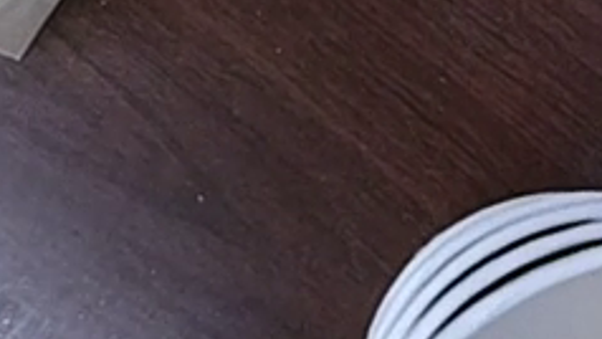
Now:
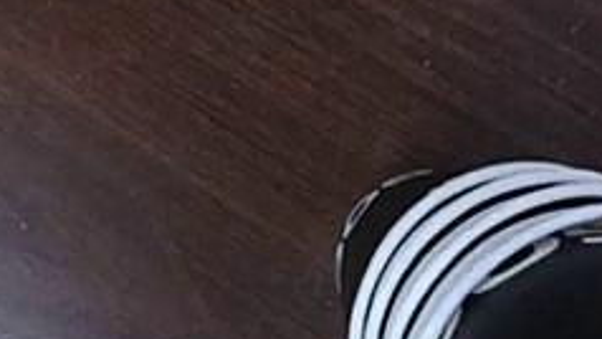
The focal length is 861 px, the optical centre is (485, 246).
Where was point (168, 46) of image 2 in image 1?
[377, 32]
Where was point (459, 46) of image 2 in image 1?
out of view
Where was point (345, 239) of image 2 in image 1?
hidden
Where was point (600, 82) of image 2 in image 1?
out of view
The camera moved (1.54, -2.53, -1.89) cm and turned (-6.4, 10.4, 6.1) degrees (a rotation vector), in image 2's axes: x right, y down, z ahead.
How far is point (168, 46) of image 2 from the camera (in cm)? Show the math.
Match in image 1: (377, 32)
Lens distortion: too large to triangulate
Depth by eye ~ 27.4 cm
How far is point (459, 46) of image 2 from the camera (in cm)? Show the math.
Match in image 1: out of view, so can't triangulate
Depth by eye ~ 30.7 cm
